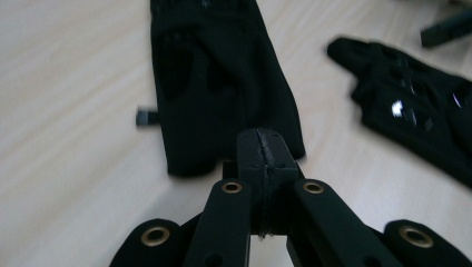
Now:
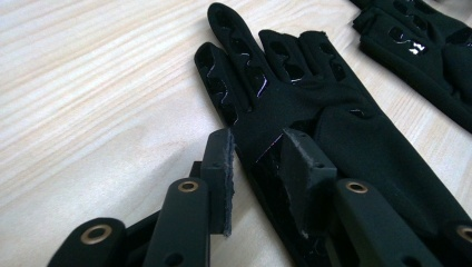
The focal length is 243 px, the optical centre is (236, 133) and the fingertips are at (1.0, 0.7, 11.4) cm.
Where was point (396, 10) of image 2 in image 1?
[393, 79]
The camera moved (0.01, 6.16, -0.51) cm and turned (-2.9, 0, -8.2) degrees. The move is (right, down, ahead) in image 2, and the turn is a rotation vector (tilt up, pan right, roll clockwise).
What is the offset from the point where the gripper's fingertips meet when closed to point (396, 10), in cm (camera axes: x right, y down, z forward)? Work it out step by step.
In image 1: (393, 79)
Lens distortion: small
Corrected for the turn = (393, 79) rotated by (2.9, 0, 8.2) degrees = (402, 89)
Parallax in y = 89 − 10 = 79 px
Pixels from centre = 89 − 133 = -44 px
Depth = (focal length × move down − pixels from centre × move ahead) ÷ parallax = (243 × 6.16 − (-44) × (-0.51)) ÷ 79 = (1496.88 − 22.44) ÷ 79 = 1474.44 ÷ 79 = 18.7 cm
Right of the camera ≈ 12.5 cm
Down from the camera ≈ -9.6 cm
From the fingertips = (right, down, depth) − fingertips = (12.5, -9.6, 18.7) − (1.0, 0.7, 11.4) = (11.5, -10.3, 7.3) cm
Would closing now pinch that exact spot? no
